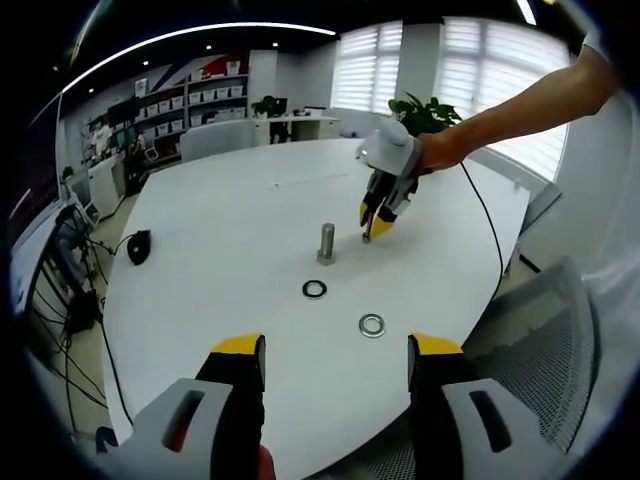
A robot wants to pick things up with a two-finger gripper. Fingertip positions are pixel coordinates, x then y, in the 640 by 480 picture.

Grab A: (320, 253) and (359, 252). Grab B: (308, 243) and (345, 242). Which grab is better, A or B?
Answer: B

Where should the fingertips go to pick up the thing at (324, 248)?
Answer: [[308, 241], [345, 242]]

